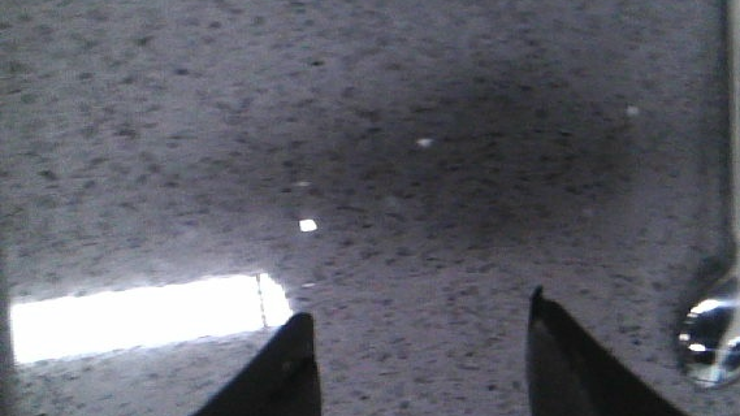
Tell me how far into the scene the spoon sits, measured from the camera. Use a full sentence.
The depth of the spoon is 0.231 meters.
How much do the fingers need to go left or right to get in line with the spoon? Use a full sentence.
The lateral offset of the spoon from the gripper fingertips is 0.110 meters to the right.
